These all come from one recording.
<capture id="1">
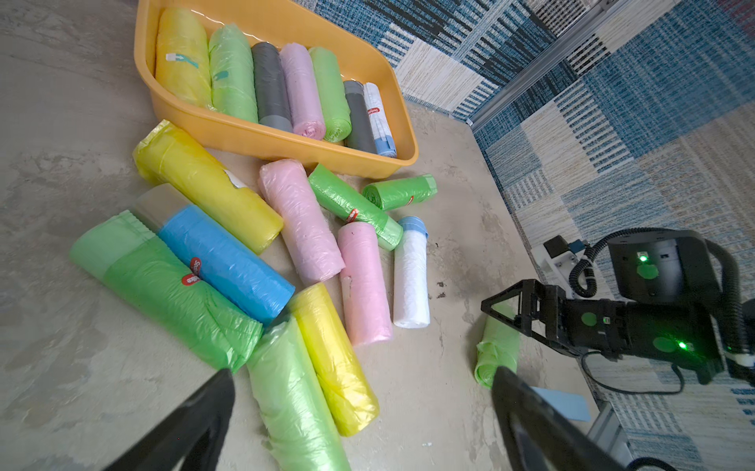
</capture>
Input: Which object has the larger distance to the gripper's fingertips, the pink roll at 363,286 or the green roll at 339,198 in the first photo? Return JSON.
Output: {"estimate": "green roll"}
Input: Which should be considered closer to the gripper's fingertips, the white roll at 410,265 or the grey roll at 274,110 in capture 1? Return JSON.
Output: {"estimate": "white roll"}
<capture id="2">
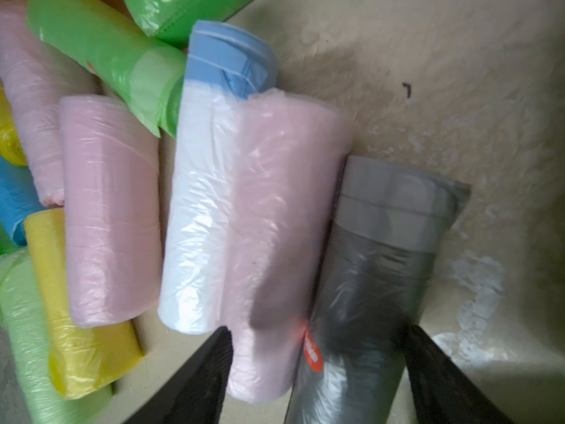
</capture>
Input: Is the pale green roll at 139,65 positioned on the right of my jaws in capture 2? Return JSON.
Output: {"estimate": false}
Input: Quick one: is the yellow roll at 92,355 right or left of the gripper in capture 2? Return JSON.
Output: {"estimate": "left"}
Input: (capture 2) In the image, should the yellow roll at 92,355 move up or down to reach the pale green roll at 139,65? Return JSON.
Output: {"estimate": "up"}
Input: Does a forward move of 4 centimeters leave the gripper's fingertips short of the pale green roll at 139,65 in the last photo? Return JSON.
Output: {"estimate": true}
